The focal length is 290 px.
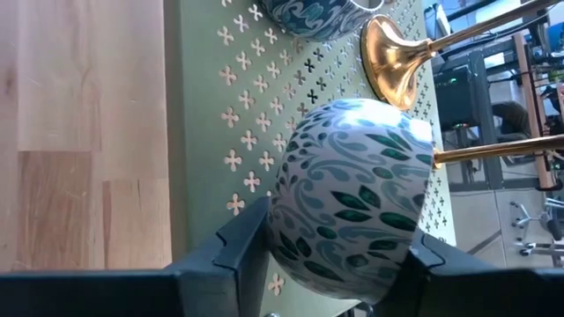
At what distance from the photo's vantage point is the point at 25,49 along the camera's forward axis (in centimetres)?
18.0

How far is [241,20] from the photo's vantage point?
10.8 cm

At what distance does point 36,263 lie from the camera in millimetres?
171

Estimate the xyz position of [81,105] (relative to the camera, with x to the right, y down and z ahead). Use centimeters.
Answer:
(-14.3, -3.7, 19.6)

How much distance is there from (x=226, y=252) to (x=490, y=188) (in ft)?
9.621

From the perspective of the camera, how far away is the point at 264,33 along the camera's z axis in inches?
4.65

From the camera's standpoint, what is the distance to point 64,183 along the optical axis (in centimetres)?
18.5

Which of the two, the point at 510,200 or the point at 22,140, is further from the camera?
the point at 510,200

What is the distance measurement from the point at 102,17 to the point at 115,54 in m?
0.028

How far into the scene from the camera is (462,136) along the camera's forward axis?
2.580 meters

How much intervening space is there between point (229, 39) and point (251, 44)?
0.034 ft

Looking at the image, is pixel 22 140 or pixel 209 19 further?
pixel 22 140

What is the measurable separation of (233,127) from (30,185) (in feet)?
0.522

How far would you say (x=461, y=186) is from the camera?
258.3cm

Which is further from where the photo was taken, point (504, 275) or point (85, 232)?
point (85, 232)

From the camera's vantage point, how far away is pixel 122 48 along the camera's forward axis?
0.220 m

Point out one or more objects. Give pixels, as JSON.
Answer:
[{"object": "bases", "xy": [393, 53]}]

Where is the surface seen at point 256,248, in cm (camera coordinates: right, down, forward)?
(-0.8, 2.4, 7.6)
